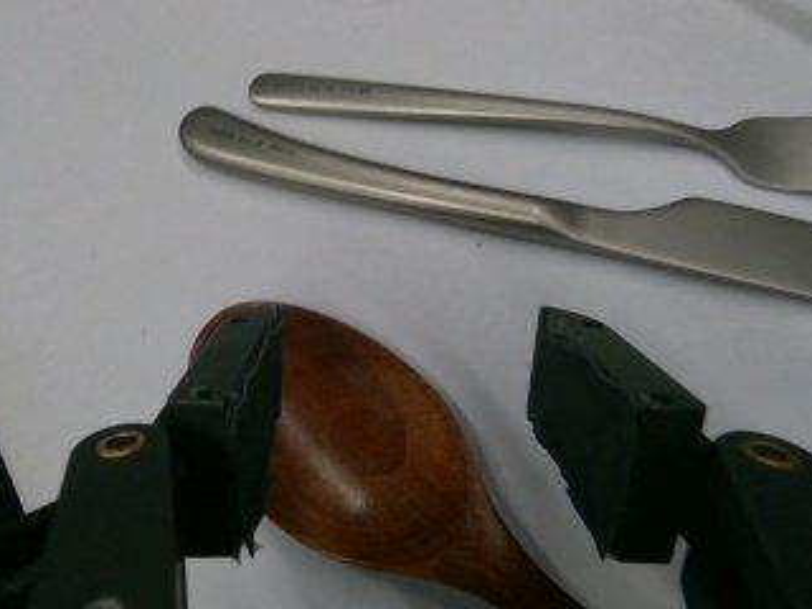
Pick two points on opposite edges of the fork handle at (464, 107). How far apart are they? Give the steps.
Actual size ≈ 12.4 cm
Edges: (249, 88), (697, 128)
Size in pixels = √((697 - 249)² + (128 - 88)²) = 450 px
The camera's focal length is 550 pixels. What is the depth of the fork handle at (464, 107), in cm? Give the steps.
Depth = focal length · actual size / size in pixels = 550 · 12.4 / 450 = 15.2 cm
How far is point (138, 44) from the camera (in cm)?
18.6
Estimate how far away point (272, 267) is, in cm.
14.2
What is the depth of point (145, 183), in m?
0.16
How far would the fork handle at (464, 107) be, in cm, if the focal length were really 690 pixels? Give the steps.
Depth = focal length · actual size / size in pixels = 690 · 12.4 / 450 = 19.0 cm
